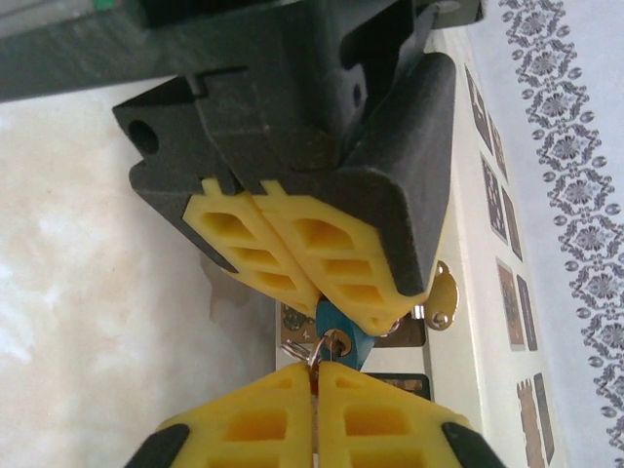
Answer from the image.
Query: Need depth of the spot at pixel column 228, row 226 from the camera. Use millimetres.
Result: The distance between the lens and the spot at pixel column 228, row 226 is 79 mm.
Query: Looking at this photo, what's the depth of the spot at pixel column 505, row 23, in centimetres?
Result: Relative to the camera, the spot at pixel column 505, row 23 sits at a depth of 54.1 cm.
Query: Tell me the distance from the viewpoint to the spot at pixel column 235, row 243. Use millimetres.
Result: In camera coordinates, the spot at pixel column 235, row 243 has a depth of 81 mm.
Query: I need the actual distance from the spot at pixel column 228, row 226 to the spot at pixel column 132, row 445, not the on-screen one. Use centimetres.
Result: The straight-line distance between the spot at pixel column 228, row 226 and the spot at pixel column 132, row 445 is 12.5 cm.
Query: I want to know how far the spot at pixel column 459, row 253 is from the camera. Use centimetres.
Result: The camera sees the spot at pixel column 459, row 253 at a depth of 12.4 cm.
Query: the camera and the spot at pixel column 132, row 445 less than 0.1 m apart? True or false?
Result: False
